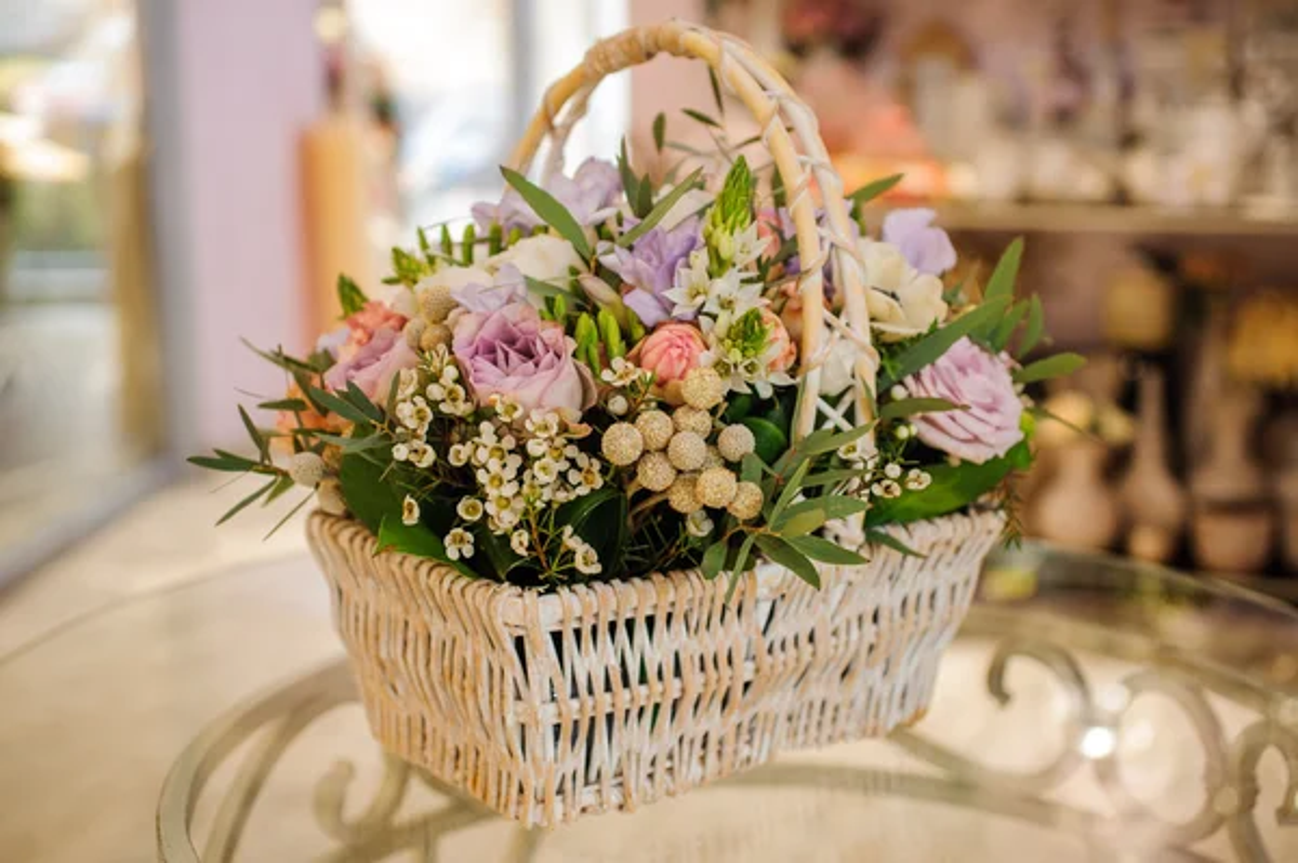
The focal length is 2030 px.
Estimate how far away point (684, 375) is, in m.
0.848
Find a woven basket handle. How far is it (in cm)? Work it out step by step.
Location: (790, 171)
Opposite edges: (630, 29), (877, 366)
Size in pixels = √((877 - 630)² + (366 - 29)²) = 418 px
Physical size ≈ 18.6 cm
Depth = focal length × physical size / size in pixels = 2030 × 18.6 / 418 = 90.3 cm
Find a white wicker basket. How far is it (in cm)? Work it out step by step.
Location: (660, 632)
Opposite edges: (524, 820), (842, 191)
Size in pixels = √((842 - 524)² + (820 - 191)²) = 705 px
Physical size ≈ 31.0 cm
Depth = focal length × physical size / size in pixels = 2030 × 31.0 / 705 = 89.3 cm
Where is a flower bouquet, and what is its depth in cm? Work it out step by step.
Location: (654, 463)
Opposite edges: (349, 645), (1017, 249)
Size in pixels = √((1017 - 349)² + (645 - 249)²) = 777 px
Physical size ≈ 33.7 cm
Depth = focal length × physical size / size in pixels = 2030 × 33.7 / 777 = 88.0 cm
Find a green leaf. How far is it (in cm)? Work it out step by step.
Location: (948, 489)
Opposite edges: (866, 522), (1030, 455)
Size in pixels = √((1030 - 866)² + (522 - 455)²) = 177 px
Physical size ≈ 8.3 cm
Depth = focal length × physical size / size in pixels = 2030 × 8.3 / 177 = 95.2 cm
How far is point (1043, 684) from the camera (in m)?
1.146
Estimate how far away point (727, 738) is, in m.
0.922
